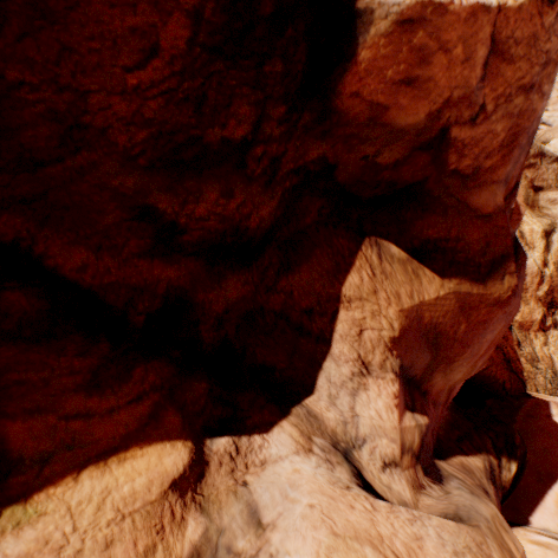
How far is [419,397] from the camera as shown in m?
4.57

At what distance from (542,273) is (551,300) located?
1125 mm

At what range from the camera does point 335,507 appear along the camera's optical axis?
103 inches

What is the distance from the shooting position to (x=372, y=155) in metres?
4.20

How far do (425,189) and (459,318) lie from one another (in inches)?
63.1

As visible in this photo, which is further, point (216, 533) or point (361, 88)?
point (361, 88)

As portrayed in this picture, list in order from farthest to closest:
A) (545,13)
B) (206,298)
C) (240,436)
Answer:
(545,13) > (206,298) > (240,436)

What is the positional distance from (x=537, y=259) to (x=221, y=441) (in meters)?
14.6

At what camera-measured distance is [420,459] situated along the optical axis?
399cm

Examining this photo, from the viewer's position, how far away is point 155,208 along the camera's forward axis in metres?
3.34

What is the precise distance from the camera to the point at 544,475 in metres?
8.59

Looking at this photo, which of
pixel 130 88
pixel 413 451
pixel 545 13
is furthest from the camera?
pixel 545 13

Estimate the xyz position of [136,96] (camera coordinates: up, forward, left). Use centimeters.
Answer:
(146, 312, 117)

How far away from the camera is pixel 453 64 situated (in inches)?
158

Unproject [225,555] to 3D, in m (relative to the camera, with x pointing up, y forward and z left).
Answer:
(-1.87, 2.37, 0.36)

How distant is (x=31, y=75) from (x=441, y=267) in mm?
4398

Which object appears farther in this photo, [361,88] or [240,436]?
[361,88]

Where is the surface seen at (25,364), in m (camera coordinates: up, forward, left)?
(-0.58, 2.36, 1.71)

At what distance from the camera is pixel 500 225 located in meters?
5.20

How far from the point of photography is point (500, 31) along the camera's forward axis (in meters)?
4.30

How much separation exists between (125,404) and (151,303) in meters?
0.96

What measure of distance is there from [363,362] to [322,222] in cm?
156
